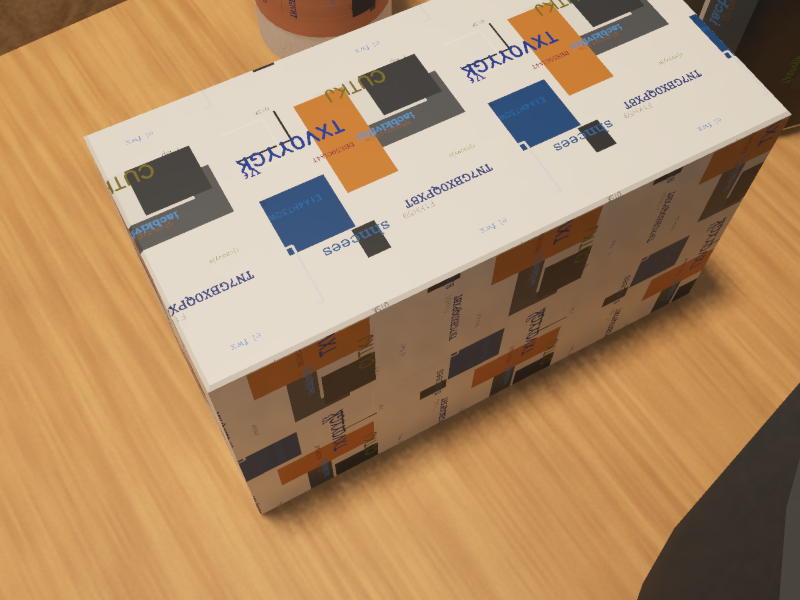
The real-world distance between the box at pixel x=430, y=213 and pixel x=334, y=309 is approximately three centimetres.
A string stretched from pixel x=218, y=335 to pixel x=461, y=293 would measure five centimetres.
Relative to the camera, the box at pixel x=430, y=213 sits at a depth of nineteen centimetres.
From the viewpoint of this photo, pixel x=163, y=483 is twenty-four centimetres away.
